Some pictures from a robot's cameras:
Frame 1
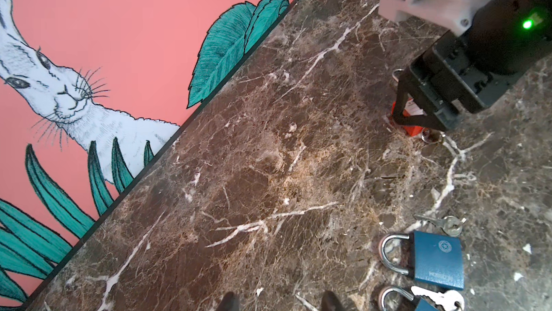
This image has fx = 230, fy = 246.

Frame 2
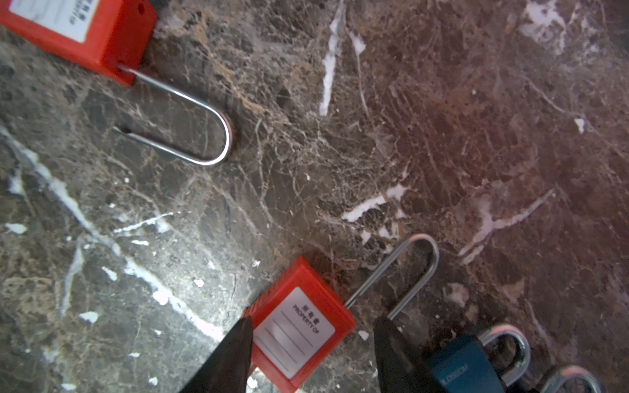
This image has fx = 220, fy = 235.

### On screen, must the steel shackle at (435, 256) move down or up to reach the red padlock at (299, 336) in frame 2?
Down

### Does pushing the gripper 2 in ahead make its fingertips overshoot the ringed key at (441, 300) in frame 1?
No

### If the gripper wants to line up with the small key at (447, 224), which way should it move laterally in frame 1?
Right

